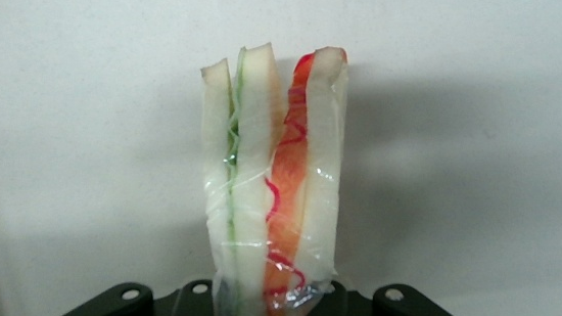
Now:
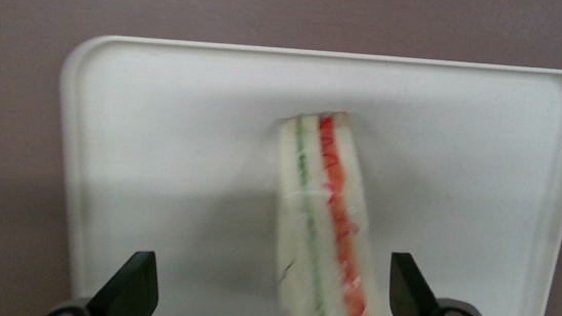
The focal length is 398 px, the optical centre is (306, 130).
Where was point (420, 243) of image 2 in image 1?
[459, 209]
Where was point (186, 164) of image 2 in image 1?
[96, 143]
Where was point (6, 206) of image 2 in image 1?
out of view
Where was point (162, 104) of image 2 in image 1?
[43, 63]
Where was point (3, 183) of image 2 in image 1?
out of view
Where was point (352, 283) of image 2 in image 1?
moved
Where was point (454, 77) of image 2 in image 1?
out of view
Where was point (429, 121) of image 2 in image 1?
[439, 22]
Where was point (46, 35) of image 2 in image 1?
out of view
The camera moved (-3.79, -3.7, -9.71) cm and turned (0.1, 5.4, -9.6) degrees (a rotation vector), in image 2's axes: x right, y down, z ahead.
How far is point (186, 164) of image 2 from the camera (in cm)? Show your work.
In image 1: (96, 143)
Lens distortion: small
Without the rotation = (96, 143) rotated by (-0.1, -5.4, 9.6) degrees = (46, 104)
Disparity in x = 46 - 186 = -140 px
Pixels from centre = 46 - 306 = -260 px
Depth = (focal length · move right - pixels from centre · move ahead) / disparity = (398 · (-3.79) - (-260) · (-9.71)) / (-140) = (-1508.42 - 2524.6) / (-140) = -4033.02 / (-140) = 28.8 cm
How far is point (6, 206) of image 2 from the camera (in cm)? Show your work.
In image 1: out of view, so can't triangulate
Estimated depth ≈ 27.8 cm
